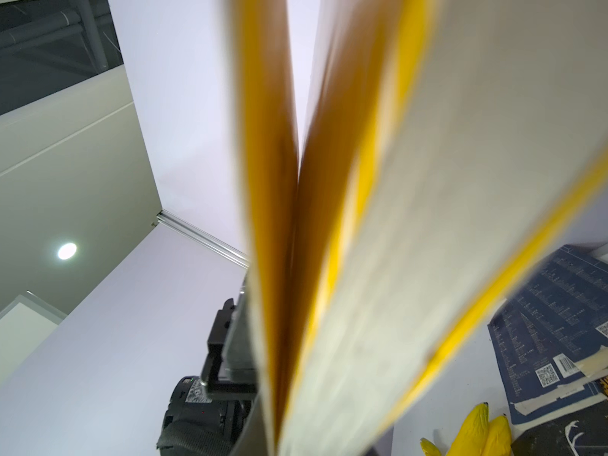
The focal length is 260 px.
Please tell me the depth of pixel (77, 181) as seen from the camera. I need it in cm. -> That's 165.8cm.
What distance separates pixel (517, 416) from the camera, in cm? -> Roughly 39.9cm.
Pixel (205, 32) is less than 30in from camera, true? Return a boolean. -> true
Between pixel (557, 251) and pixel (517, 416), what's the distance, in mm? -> Looks like 266mm.
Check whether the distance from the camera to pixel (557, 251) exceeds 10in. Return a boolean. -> true
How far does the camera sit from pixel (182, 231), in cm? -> The depth is 88.3cm.
